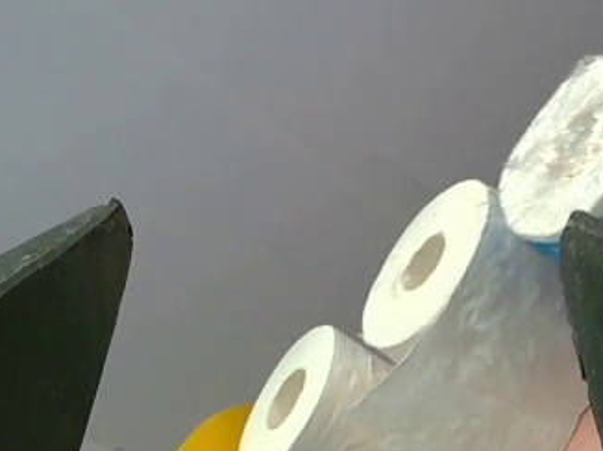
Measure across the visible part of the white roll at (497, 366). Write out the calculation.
Actual size ≈ 13.2 cm
Endpoints: (381, 271), (573, 428)
Apparent size = √((573 − 381)² + (428 − 271)²) = 248 px
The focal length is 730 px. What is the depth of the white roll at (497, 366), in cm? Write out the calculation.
Distance = focal length × actual size / apparent size = 730 × 13.2 / 248 = 38.9 cm
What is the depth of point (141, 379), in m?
0.729
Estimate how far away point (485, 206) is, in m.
0.372
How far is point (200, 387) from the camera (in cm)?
73.4
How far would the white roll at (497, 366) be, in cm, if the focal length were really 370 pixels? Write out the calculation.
Distance = focal length × actual size / apparent size = 370 × 13.2 / 248 = 19.7 cm
